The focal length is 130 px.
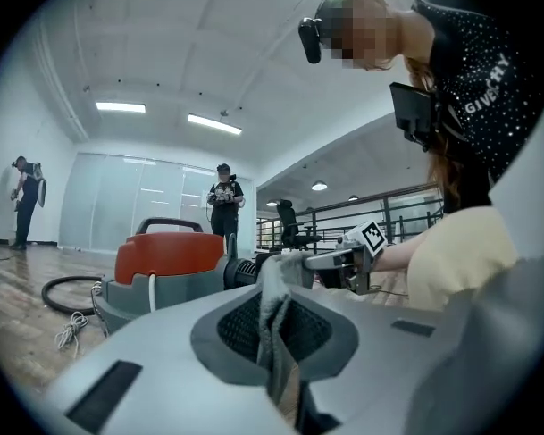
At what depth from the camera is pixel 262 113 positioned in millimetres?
3202

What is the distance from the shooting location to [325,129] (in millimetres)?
2361

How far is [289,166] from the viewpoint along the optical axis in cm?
323.5

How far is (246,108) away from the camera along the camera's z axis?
3.003 m

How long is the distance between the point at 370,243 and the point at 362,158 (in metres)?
5.435

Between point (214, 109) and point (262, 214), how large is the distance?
16.855 ft

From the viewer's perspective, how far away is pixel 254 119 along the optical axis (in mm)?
3360

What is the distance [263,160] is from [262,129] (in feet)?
3.227

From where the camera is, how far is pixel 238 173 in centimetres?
413.7

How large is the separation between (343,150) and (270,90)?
2.932 meters

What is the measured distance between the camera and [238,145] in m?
4.162

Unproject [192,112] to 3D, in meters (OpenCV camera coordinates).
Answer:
(-2.129, -2.843, 2.738)

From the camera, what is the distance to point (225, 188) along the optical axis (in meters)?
2.027

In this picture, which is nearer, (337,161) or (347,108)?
(347,108)

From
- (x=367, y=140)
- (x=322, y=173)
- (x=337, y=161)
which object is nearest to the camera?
(x=367, y=140)

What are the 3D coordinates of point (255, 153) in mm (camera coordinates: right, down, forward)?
(-577, -2333, 4573)

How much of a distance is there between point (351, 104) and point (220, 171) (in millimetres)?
2665

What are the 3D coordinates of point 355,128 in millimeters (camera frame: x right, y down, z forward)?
(1454, -1535, 1854)

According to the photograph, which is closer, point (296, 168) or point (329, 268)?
point (329, 268)

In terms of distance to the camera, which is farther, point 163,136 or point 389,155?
point 389,155

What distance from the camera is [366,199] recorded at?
1.822 metres

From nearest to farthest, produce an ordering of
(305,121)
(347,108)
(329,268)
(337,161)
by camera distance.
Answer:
(329,268)
(347,108)
(305,121)
(337,161)

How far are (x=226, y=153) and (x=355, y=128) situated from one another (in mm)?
3623
